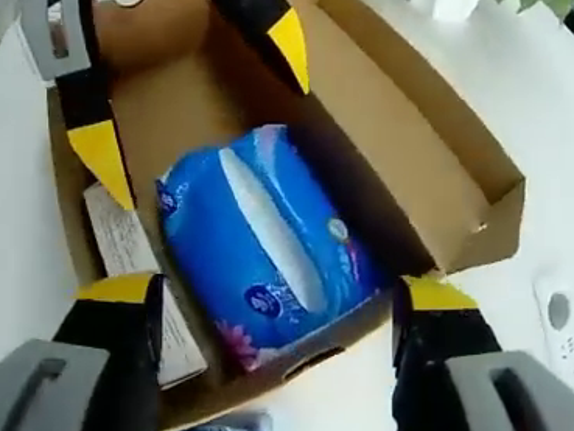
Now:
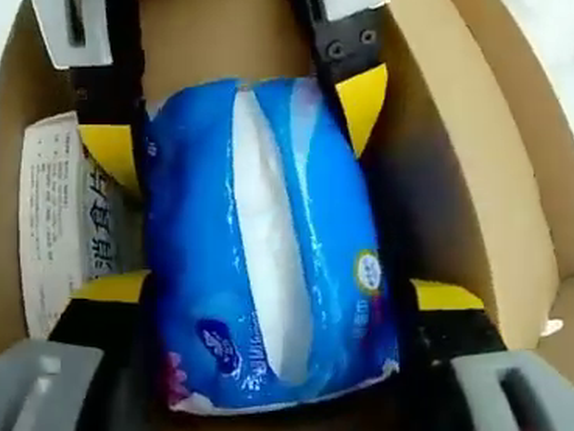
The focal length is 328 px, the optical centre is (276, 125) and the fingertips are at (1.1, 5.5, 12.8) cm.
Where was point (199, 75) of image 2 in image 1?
[186, 145]
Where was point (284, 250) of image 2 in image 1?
[283, 233]
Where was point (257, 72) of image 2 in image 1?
[227, 137]
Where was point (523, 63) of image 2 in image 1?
[406, 60]
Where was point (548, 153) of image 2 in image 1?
[445, 115]
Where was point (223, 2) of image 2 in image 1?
[180, 82]
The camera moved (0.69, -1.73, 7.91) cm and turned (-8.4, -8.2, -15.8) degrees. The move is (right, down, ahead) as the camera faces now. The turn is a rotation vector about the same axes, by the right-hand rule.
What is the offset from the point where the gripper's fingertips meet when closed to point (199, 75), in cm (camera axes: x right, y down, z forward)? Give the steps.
Match in image 1: (186, 145)
Lens distortion: too large to triangulate
Estimated depth ≈ 19.3 cm
Right of the camera ≈ -4.7 cm
Down from the camera ≈ -3.1 cm
Offset = (right, down, depth) - fingertips = (-4.7, -3.1, 19.3) - (1.1, 5.5, 12.8) = (-5.8, -8.6, 6.5) cm
Between the fingers? no
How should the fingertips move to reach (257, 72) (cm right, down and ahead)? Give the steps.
Match in image 1: (227, 137)
Lens distortion: too large to triangulate
Estimated depth ≈ 19.8 cm
Right of the camera = (x - centre x) · depth / focal length = (257 - 276) · 19.8 / 328 = -1.1 cm
Down from the camera = (y - centre y) · depth / focal length = (72 - 125) · 19.8 / 328 = -3.2 cm
Offset = (right, down, depth) - fingertips = (-1.1, -3.2, 19.8) - (1.1, 5.5, 12.8) = (-2.2, -8.7, 7.0) cm
Between the fingers? no
